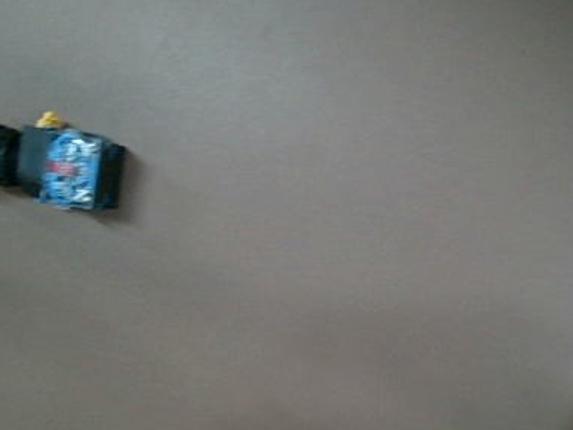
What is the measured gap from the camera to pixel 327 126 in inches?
11.37

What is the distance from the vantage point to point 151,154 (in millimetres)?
302

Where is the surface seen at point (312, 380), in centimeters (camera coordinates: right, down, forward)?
(1.3, 8.4, 29.3)

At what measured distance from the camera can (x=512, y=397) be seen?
27.8 cm

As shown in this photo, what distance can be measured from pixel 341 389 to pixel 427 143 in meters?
0.129

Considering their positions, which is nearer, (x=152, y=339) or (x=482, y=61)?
(x=482, y=61)

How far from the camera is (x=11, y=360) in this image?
31.6cm

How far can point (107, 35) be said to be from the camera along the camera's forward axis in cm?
30.4

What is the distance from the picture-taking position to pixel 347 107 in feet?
0.942

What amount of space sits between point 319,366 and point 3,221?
0.178 meters

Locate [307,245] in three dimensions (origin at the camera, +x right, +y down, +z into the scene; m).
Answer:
(0.011, 0.015, 0.291)

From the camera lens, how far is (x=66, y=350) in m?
0.311

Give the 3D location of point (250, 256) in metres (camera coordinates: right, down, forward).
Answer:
(-0.018, 0.021, 0.296)

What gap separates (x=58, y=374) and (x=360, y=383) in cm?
15.8

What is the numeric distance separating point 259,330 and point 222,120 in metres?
0.105

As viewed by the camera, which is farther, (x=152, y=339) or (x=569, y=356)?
(x=152, y=339)

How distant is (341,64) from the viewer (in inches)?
11.31

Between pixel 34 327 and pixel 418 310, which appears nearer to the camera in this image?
pixel 418 310

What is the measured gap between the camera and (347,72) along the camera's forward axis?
0.941ft

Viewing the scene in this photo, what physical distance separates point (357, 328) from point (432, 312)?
38mm

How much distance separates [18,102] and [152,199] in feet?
0.272
